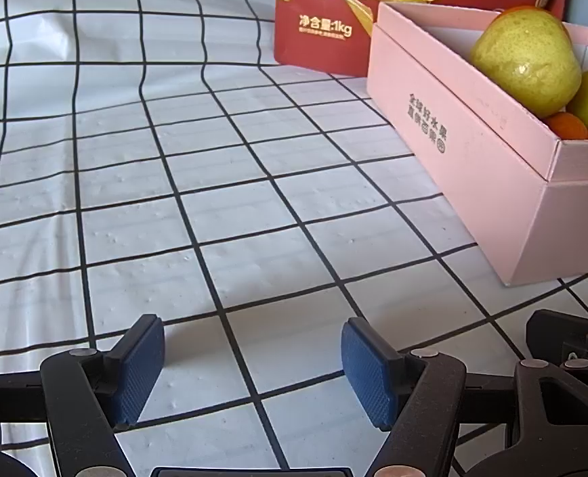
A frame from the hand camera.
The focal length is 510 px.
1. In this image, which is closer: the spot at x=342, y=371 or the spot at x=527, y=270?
The spot at x=342, y=371.
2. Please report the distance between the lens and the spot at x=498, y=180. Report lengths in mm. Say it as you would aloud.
One hundred ninety-six millimetres.
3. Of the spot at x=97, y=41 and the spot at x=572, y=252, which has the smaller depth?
The spot at x=572, y=252.
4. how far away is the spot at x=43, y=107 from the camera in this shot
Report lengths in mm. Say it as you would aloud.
Two hundred eighty-seven millimetres.
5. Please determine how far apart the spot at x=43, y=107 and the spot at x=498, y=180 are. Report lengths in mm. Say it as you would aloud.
Two hundred sixty-six millimetres.
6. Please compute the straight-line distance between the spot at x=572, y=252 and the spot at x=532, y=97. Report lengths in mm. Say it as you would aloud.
Eighty-three millimetres.
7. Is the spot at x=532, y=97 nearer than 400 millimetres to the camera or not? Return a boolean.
True
